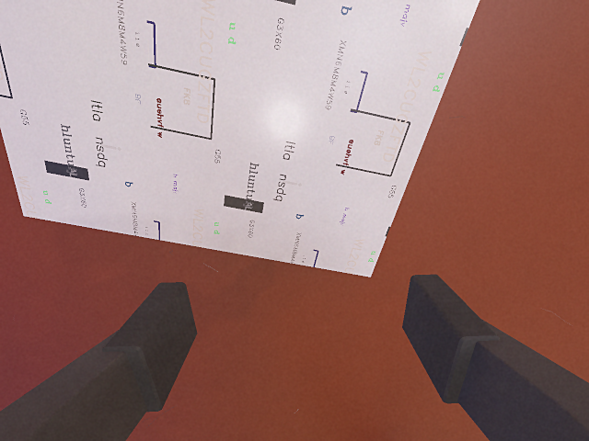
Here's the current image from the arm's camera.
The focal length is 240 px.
Q: Between the spot at pixel <330, 144> and the spot at pixel <233, 340>, which is nearer the lens? Use a full sentence.
A: The nearer to the camera, of the spot at pixel <233, 340> and the spot at pixel <330, 144>, is the spot at pixel <330, 144>.
Q: The spot at pixel <564, 30> is how far from the camera? In inches, please. Use a full sentence.
A: Looking through the camera, the spot at pixel <564, 30> is about 4.9 inches away.
Q: How far back from the lens is the book @ <225, 118>? In inches, please. Use a full sentence.
A: The book @ <225, 118> appears at a camera distance of 5.3 inches.
Q: Which of the spot at pixel <180, 373> or the spot at pixel <453, 137> is the shorter distance from the camera? Use a full sentence.
A: Measured from the camera, the closer of the spot at pixel <180, 373> and the spot at pixel <453, 137> is the spot at pixel <453, 137>.
Q: If I'm looking through this camera, how far away is the spot at pixel <377, 33>? In inches, please. Use a full sentence.
A: The camera's distance to the spot at pixel <377, 33> comes out to 4.7 inches.
Q: Depth to the spot at pixel <40, 79>, please. In inches, please. Use a full sentence.
A: The depth of the spot at pixel <40, 79> is 5.1 inches.
Q: Straight-line distance, the book @ <225, 118> to the spot at pixel <233, 340>? In inches, please. Use a full sentence.
A: The vector from the book @ <225, 118> to the spot at pixel <233, 340> has a length of 7.3 inches.
